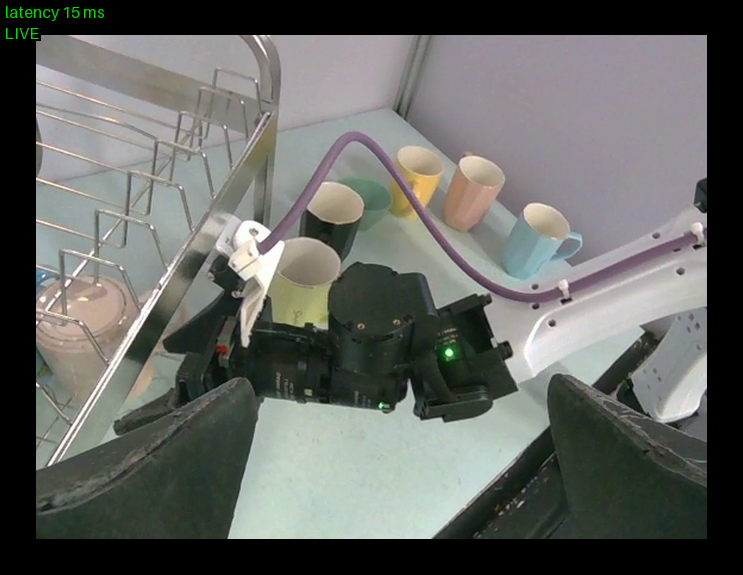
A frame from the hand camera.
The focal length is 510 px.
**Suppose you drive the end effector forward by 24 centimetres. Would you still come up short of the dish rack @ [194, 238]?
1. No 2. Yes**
1

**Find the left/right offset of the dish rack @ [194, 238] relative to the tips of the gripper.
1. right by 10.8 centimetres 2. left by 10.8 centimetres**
2

